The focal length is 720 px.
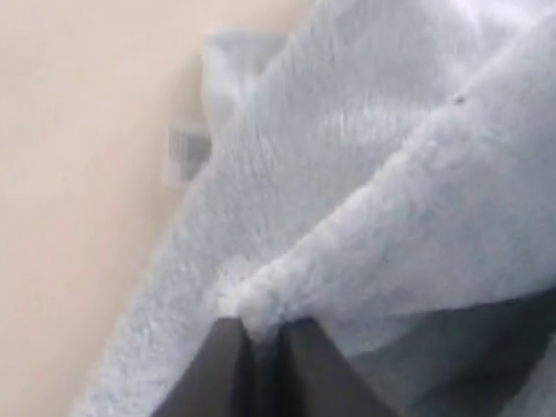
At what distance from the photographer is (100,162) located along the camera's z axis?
27.1 cm

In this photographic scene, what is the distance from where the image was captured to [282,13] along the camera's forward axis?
32.4 centimetres

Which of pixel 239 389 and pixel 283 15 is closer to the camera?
pixel 239 389

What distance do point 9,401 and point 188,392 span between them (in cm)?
15.7

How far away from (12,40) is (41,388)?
0.149 metres

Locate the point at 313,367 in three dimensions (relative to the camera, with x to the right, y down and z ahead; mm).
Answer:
(5, 21, 96)

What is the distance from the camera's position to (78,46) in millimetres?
299

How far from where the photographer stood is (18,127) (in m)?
0.275

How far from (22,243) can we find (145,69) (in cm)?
9.0

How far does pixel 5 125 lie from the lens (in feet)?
0.903

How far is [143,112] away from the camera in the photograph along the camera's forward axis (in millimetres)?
286

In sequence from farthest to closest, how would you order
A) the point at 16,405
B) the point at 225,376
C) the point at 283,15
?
the point at 283,15 → the point at 16,405 → the point at 225,376

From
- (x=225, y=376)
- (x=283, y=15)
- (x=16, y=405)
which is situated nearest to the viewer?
(x=225, y=376)

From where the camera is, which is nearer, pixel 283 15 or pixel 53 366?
pixel 53 366

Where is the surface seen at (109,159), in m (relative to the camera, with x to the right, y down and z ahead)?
(-0.064, -0.019, 0.272)

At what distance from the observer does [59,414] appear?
0.731 feet

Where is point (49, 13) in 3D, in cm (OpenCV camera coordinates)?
(-9.7, -8.3, 30.7)

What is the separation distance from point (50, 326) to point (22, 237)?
3.6cm

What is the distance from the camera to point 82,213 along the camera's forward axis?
0.259 metres

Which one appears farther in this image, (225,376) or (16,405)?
(16,405)

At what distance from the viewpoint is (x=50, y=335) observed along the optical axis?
0.235m

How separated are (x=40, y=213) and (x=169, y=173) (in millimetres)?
49
